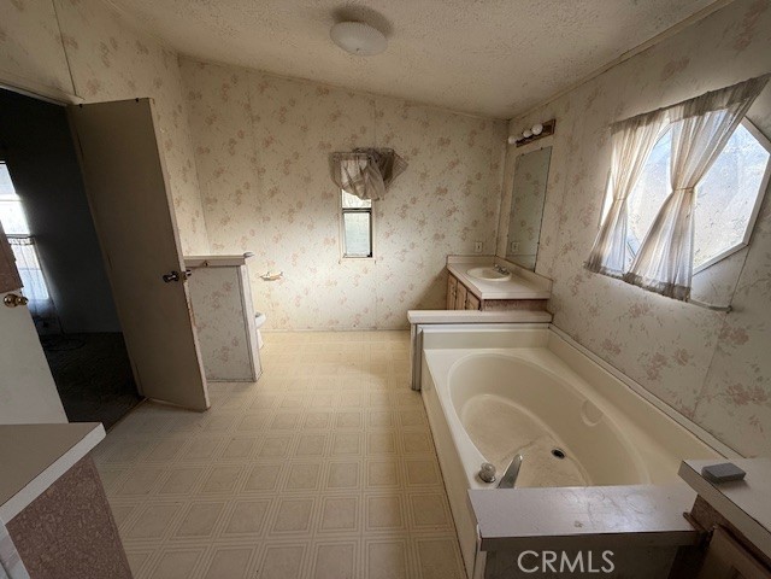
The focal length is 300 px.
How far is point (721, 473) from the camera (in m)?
0.63
